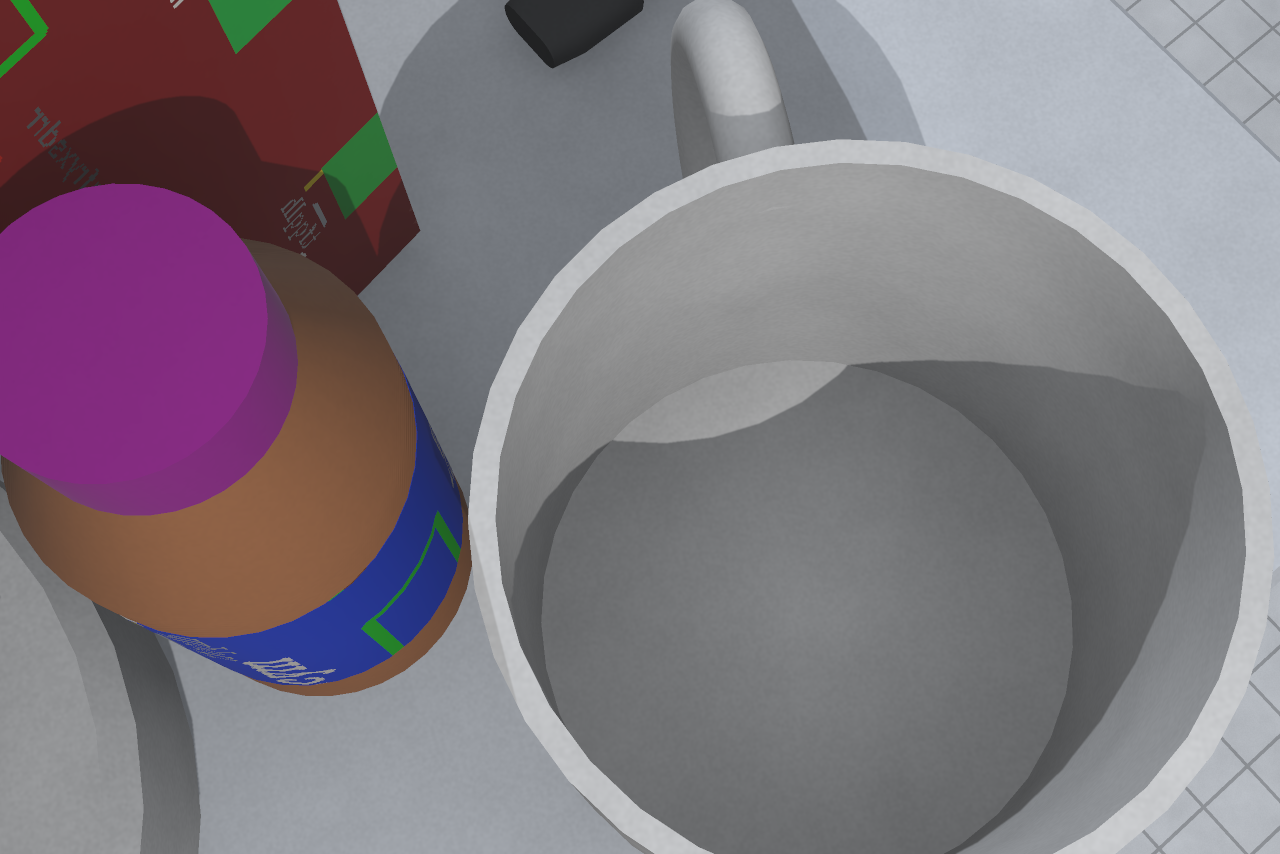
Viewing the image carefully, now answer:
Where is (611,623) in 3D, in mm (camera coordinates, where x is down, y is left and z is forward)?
(30, 4, 238)

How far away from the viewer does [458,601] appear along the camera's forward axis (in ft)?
0.790

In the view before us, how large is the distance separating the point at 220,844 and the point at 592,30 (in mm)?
144

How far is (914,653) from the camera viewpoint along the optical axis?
9.31 inches

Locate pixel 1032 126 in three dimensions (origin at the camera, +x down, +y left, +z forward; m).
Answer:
(-0.051, -0.067, 0.265)

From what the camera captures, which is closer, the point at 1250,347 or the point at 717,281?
the point at 717,281

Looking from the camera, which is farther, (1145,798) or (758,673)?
(758,673)

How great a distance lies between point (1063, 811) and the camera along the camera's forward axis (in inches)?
7.34

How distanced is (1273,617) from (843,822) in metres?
0.964

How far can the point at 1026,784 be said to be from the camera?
0.748ft

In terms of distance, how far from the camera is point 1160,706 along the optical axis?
18.1 cm

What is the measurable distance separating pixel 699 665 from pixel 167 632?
0.086 m

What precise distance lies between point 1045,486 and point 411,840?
0.360 feet

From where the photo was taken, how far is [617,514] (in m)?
0.243

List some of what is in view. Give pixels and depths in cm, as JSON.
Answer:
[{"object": "bottle", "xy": [221, 444], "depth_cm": 14.6}]

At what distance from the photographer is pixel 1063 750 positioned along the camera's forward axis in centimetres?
21.8

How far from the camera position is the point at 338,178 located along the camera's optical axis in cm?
22.2

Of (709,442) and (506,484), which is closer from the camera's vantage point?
(506,484)
